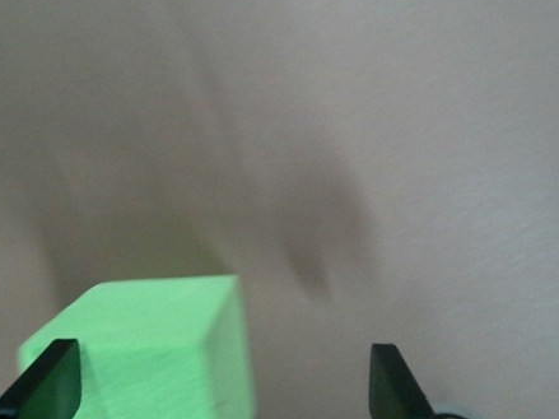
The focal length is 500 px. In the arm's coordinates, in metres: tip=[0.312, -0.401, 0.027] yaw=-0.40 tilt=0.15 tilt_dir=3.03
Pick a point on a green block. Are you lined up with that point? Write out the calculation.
Green block: pixel (164, 414)
Where the gripper would land: (226, 367)
Error right in the image: about -0.015 m
Error up in the image: about -0.005 m
Image right, in the arm's axes = (cos(yaw), sin(yaw)) = (cos(-0.40), sin(-0.40)) = (0.921, -0.389)
Image up, in the arm's axes = (-sin(yaw), cos(yaw)) = (0.389, 0.921)
Move = error right * image right + error up * image up = -0.015 * (0.921, -0.389) + (-0.005) * (0.389, 0.921) = (-0.016, 0.001) m
Target = tip + move = (0.312, -0.401) + (-0.016, 0.001) = (0.296, -0.400) m
Distance to move = sqrt((-0.016)^2 + 0.001^2) = 0.016 m
Lined up (within 0.02 m)? 0.016 < 0.02, so yes
